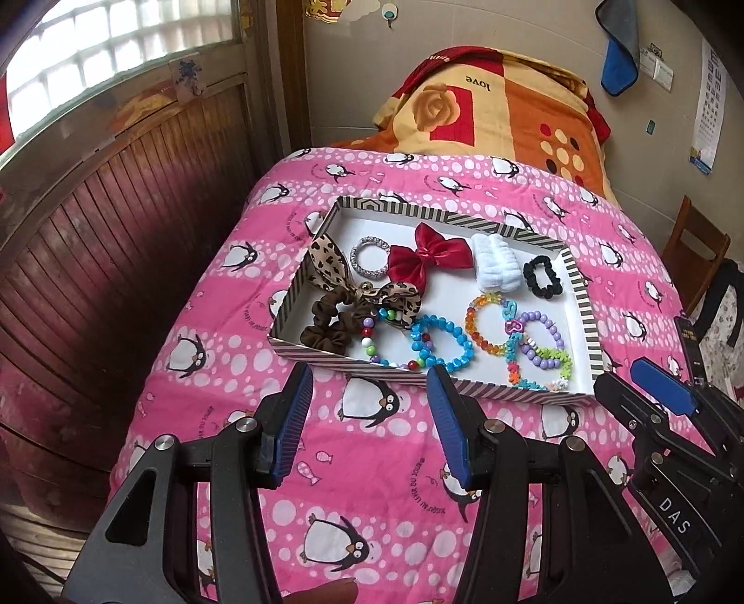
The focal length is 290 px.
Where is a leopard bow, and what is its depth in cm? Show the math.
Position in the image: (401, 296)
Edge pixels: (309, 252), (415, 315)
Span in the image = sqrt((415 - 309)^2 + (315 - 252)^2) = 123 px
Physical span: about 12.5 cm
Depth = focal length * physical span / span in the image = 290 * 12.5 / 123 = 29.5 cm
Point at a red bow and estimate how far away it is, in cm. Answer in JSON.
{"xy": [407, 265], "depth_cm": 31.3}
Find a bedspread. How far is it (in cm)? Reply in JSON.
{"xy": [381, 489], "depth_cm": 19.4}
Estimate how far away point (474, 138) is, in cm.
45.4
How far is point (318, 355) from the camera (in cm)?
23.4
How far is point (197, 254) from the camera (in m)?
0.49
